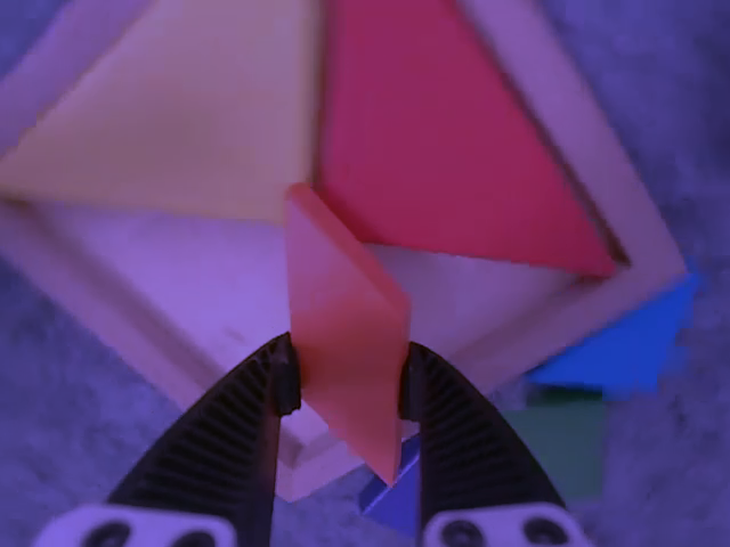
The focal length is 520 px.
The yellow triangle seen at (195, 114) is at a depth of 0.105 m.
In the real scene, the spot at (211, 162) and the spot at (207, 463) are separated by 0.061 m, point to point.
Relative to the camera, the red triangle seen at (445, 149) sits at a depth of 0.107 m.
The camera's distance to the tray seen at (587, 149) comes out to 0.106 m.
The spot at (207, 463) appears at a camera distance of 0.079 m.
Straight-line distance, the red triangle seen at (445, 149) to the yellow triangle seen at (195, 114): 0.052 m.
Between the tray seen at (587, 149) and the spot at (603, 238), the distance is 0.022 m.
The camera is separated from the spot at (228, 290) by 0.129 m.
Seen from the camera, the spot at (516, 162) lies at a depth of 0.108 m.
